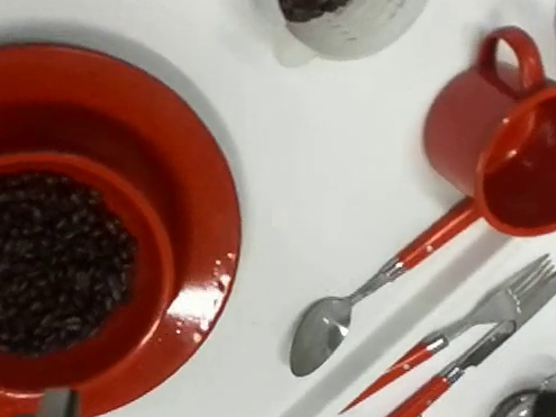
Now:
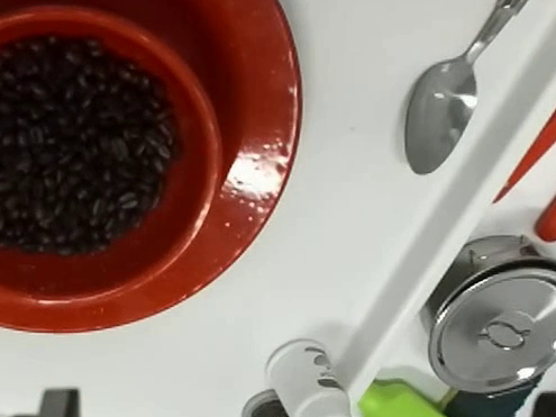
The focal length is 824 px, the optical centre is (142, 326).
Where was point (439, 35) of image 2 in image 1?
[337, 277]
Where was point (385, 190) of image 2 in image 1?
[264, 379]
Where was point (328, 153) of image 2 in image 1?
[231, 338]
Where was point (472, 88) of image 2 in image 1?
[347, 323]
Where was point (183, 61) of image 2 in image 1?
[160, 233]
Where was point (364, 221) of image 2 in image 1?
[239, 399]
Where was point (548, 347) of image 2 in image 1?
out of view
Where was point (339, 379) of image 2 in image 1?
out of view
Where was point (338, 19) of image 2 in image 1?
[272, 241]
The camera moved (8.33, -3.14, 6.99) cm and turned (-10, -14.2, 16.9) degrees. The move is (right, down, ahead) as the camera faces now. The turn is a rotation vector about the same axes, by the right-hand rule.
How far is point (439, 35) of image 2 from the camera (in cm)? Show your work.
Match in image 1: (337, 277)
Lens distortion: small
With the camera's turn undone = (337, 277) rotated by (10, 14.2, -16.9) degrees = (530, 24)
Shift in x = 530 − 439 = 91 px
Pixels from centre = 530 − 142 = 388 px
Depth = (focal length × move right − pixels from centre × move ahead) / shift = (824 × 8.33 − 388 × 6.99) / 91 = (6863.92 − 2712.12) / 91 = 4151.8 / 91 = 45.6 cm
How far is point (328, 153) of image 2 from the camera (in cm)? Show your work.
Match in image 1: (231, 338)
Lens distortion: small
With the camera's turn undone = (231, 338) rotated by (10, 14.2, -16.9) degrees = (426, 130)
Shift in x = 426 − 328 = 98 px
Pixels from centre = 426 − 142 = 284 px
Depth = (focal length × move right − pixels from centre × move ahead) / shift = (824 × 8.33 − 284 × 6.99) / 98 = (6863.92 − 1985.16) / 98 = 4878.76 / 98 = 49.8 cm
